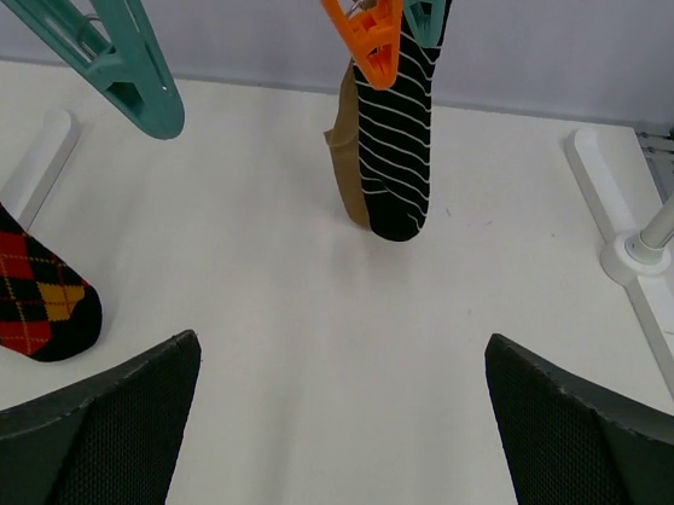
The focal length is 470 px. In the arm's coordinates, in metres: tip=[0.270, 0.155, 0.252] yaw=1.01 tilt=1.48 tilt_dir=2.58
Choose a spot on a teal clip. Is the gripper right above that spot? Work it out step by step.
Teal clip: at (126, 67)
Spot straight below the gripper: (335, 498)
Error right in the image: about -0.069 m
Error up in the image: about 0.068 m
Image right, in the arm's axes = (cos(yaw), sin(yaw)) = (cos(1.01), sin(1.01)) = (0.532, 0.847)
Image up, in the arm's axes = (-sin(yaw), cos(yaw)) = (-0.847, 0.532)
Move = error right * image right + error up * image up = -0.069 * (0.532, 0.847) + 0.068 * (-0.847, 0.532) = (-0.094, -0.022) m
New position = tip + move = (0.270, 0.155) + (-0.094, -0.022) = (0.176, 0.133) m
Length of the move = sqrt((-0.094)^2 + (-0.022)^2) = 0.097 m
Lined up (within 0.02 m)? 0.097 >= 0.02, so no
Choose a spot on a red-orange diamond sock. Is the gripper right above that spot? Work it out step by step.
Red-orange diamond sock: at (27, 302)
Spot straight below the gripper: (335, 498)
Error right in the image: about -0.226 m
Error up in the image: about 0.111 m
Image right, in the arm's axes = (cos(yaw), sin(yaw)) = (cos(1.01), sin(1.01)) = (0.532, 0.847)
Image up, in the arm's axes = (-sin(yaw), cos(yaw)) = (-0.847, 0.532)
Move = error right * image right + error up * image up = -0.226 * (0.532, 0.847) + 0.111 * (-0.847, 0.532) = (-0.214, -0.132) m
New position = tip + move = (0.270, 0.155) + (-0.214, -0.132) = (0.056, 0.023) m
Length of the move = sqrt((-0.214)^2 + (-0.132)^2) = 0.251 m
Lined up (within 0.02 m)? 0.251 >= 0.02, so no
